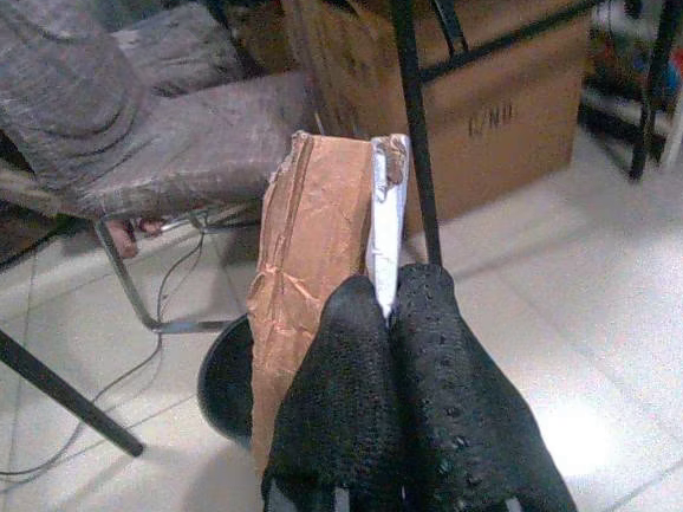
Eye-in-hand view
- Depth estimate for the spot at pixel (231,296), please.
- 1.17m
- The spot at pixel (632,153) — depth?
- 1.12m
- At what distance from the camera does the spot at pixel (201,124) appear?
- 0.93m
